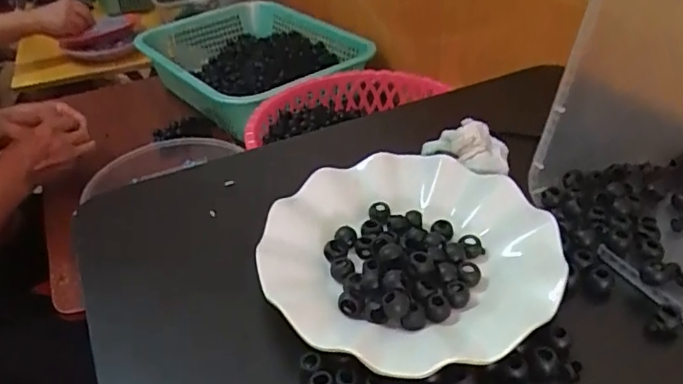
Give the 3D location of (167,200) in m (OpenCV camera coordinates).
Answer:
(-0.138, 0.007, 0.443)

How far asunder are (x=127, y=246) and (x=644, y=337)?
38.8 cm

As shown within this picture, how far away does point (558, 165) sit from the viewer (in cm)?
39.5

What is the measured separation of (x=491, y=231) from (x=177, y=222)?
24.8 centimetres

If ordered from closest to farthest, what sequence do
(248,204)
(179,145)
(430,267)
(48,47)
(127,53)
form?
(430,267)
(248,204)
(179,145)
(127,53)
(48,47)

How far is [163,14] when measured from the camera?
1.35 meters

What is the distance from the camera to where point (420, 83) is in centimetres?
80.8

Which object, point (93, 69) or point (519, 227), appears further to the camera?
point (93, 69)

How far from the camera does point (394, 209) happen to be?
0.38m

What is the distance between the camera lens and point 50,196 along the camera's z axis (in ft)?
2.62

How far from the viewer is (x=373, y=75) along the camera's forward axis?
835 mm

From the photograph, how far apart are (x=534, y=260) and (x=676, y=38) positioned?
193 millimetres

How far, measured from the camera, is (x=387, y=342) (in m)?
0.30

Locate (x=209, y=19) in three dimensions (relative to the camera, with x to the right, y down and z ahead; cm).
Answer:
(-24.1, -31.6, 103.0)

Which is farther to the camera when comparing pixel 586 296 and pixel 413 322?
pixel 586 296

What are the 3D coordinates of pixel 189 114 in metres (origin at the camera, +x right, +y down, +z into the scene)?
(-0.293, -0.150, 1.083)

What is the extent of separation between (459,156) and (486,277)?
11.5 cm

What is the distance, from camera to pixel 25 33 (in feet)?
4.79

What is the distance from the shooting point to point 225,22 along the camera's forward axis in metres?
1.09

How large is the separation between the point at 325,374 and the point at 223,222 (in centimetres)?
19.8

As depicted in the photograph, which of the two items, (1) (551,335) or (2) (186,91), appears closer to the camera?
(1) (551,335)

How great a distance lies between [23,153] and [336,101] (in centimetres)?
44.6

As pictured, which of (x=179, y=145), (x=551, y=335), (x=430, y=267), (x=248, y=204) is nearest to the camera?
(x=551, y=335)
